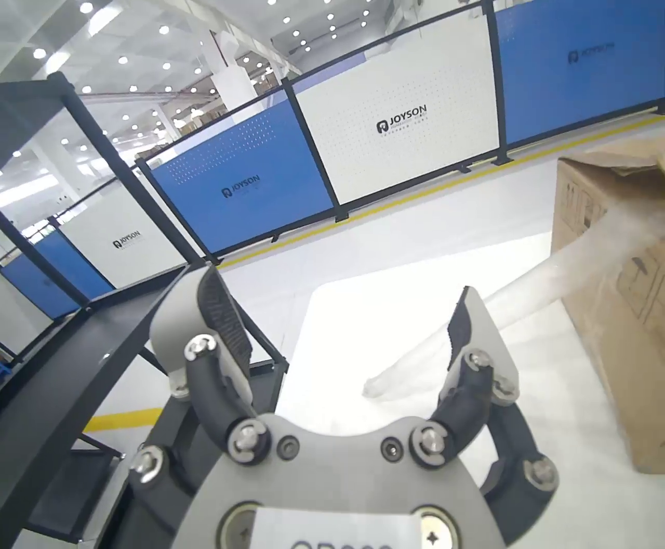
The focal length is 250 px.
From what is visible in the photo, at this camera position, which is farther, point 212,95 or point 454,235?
point 212,95

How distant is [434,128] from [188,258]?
214.3 cm

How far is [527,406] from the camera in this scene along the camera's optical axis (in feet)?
0.742

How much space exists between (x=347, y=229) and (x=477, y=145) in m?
1.268

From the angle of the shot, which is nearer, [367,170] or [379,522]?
[379,522]

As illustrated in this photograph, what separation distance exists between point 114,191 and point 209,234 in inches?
32.74

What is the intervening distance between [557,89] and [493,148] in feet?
1.983

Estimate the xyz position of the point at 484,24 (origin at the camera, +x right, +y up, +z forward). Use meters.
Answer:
(0.995, 1.711, 1.533)

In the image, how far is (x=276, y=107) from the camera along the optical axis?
182.5cm

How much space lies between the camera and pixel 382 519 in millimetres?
47

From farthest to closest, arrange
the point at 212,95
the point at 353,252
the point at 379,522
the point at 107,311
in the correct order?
the point at 212,95 > the point at 353,252 > the point at 107,311 > the point at 379,522

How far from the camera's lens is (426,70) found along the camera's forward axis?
172.6 centimetres

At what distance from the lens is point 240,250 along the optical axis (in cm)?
265.6

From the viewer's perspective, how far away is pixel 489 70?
5.553 ft

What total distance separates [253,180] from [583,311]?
227.0cm

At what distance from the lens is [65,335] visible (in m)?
0.446

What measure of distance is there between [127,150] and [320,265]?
5.423 metres

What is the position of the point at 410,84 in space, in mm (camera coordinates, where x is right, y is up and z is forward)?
(529, 1411, 1783)

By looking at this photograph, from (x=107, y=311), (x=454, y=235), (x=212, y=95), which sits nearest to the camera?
(x=107, y=311)

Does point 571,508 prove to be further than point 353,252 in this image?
No

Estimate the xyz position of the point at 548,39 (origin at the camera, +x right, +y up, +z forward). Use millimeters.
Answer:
(1485, 1666, 1529)

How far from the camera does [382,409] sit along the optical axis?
27.8 cm

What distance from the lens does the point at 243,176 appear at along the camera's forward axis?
207.9cm
